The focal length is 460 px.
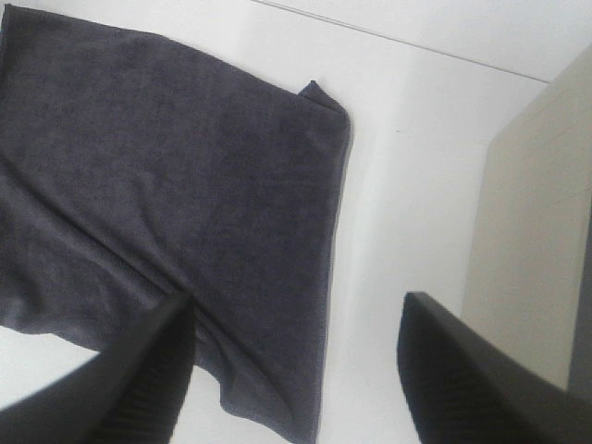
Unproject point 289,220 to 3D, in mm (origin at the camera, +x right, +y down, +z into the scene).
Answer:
(-6, 13, 407)

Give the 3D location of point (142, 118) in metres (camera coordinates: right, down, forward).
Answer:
(-0.138, -0.079, 0.419)

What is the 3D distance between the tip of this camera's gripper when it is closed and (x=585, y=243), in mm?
169

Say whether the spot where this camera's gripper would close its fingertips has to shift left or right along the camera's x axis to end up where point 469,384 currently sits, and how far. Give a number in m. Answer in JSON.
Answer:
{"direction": "right", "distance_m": 0.030}

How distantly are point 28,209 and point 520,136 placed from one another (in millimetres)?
407

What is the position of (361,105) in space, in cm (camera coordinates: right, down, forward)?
(6.0, -9.2, 42.5)

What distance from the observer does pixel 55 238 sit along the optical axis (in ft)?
1.326

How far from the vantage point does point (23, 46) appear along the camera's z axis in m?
0.423

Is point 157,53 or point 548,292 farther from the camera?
point 157,53

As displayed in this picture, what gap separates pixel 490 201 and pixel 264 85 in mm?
220

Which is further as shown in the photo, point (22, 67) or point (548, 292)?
point (22, 67)

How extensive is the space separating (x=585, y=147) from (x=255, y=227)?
0.253 m

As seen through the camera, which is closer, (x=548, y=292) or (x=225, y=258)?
(x=548, y=292)

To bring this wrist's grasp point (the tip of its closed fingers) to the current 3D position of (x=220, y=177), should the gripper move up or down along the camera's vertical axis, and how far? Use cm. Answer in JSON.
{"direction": "up", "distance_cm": 5.7}

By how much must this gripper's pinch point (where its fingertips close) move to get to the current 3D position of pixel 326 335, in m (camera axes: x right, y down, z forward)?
(0.025, 0.079, 0.275)

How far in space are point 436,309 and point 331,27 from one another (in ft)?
1.247

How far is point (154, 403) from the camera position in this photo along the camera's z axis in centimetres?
9.1

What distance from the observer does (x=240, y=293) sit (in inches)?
15.67

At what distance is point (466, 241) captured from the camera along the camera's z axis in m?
0.407

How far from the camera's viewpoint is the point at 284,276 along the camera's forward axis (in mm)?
400

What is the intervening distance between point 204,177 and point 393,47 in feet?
0.693

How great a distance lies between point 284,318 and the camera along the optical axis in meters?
0.395

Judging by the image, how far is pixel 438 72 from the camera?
0.428m

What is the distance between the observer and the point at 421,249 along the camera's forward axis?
407mm

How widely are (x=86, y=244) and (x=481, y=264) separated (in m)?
0.329
